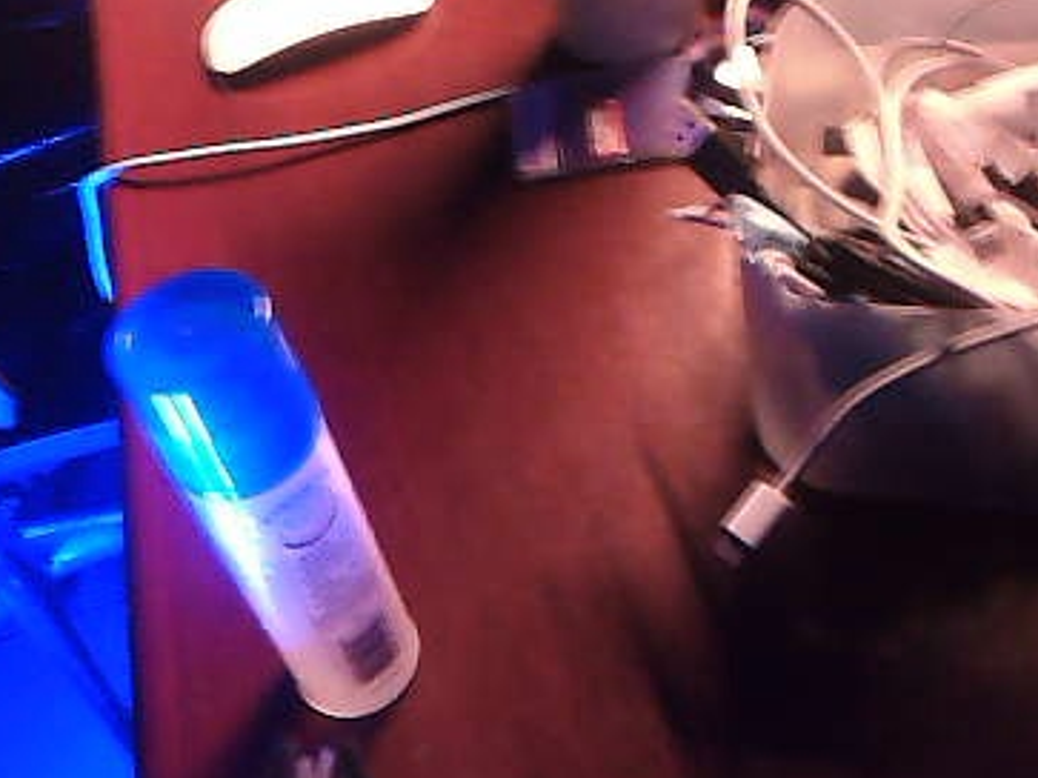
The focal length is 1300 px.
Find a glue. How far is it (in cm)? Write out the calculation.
Position in the image: (267, 493)
Opposite edges: (201, 532), (342, 461)
Size in pixels = √((342 − 201)² + (532 − 461)²) = 158 px
Actual size ≈ 3.8 cm
Depth = focal length × actual size / size in pixels = 1300 × 3.8 / 158 = 31.3 cm
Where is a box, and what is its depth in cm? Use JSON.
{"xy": [1019, 290], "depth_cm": 34.6}
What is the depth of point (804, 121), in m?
0.425
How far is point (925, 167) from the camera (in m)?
0.400
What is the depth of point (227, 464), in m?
0.294
